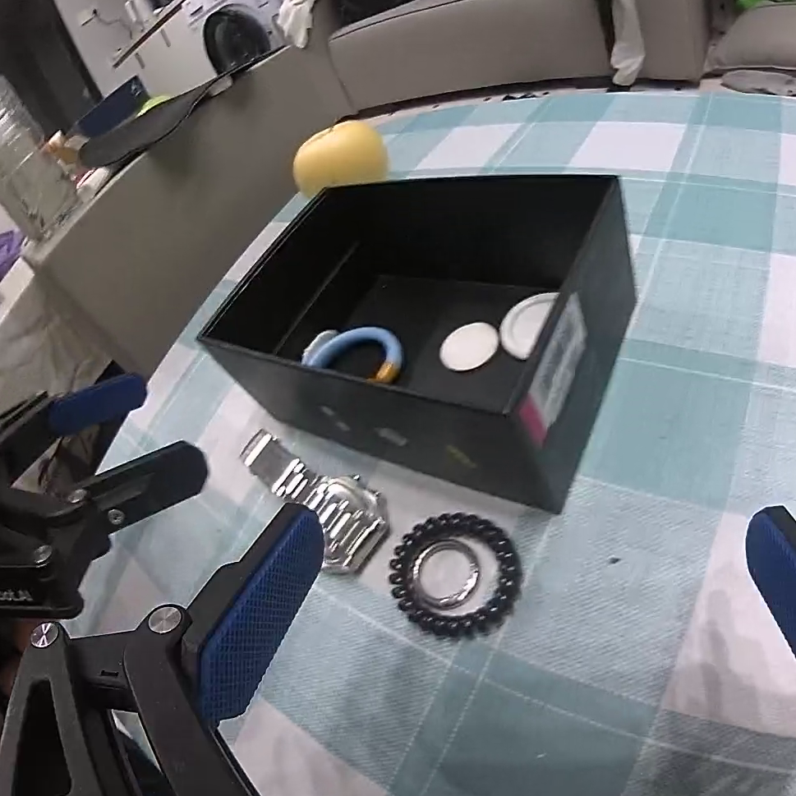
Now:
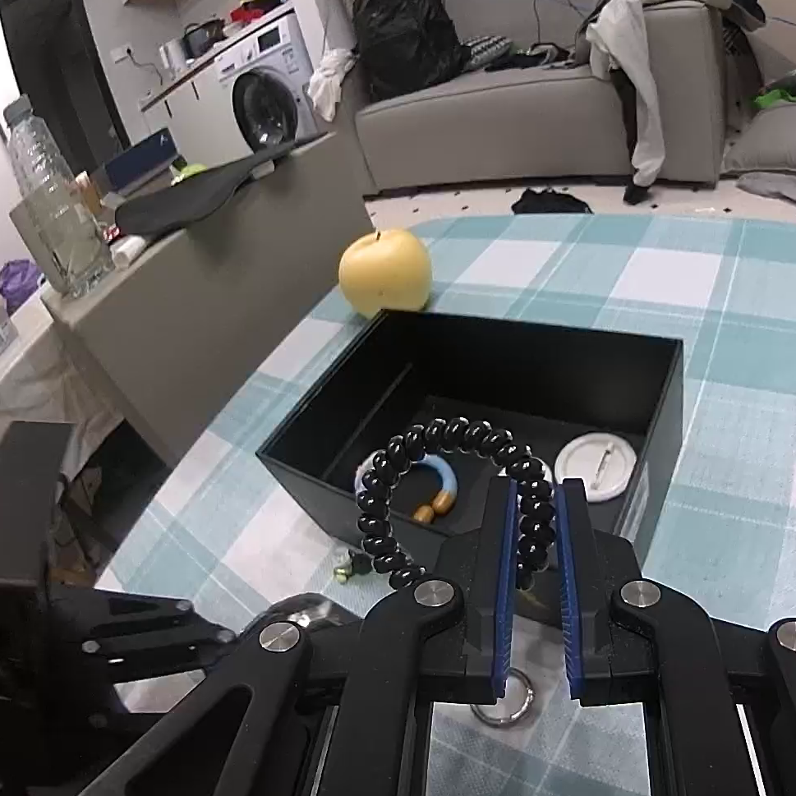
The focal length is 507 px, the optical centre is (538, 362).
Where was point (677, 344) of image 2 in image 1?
[612, 181]
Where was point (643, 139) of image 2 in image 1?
[621, 39]
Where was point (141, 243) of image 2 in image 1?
[105, 173]
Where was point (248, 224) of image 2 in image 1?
[208, 141]
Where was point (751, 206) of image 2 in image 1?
[736, 103]
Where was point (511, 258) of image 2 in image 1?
[470, 142]
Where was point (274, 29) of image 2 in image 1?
out of view
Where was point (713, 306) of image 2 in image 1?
[675, 170]
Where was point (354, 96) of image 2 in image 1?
[325, 22]
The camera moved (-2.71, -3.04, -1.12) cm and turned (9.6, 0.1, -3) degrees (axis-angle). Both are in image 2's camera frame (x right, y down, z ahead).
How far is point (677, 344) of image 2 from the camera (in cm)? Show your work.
Same point in image 1: (612, 181)
Lens distortion: too large to triangulate
Depth ≈ 21.1 cm
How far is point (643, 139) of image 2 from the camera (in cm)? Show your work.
Same point in image 1: (621, 39)
Lens distortion: too large to triangulate
Depth ≈ 114.4 cm
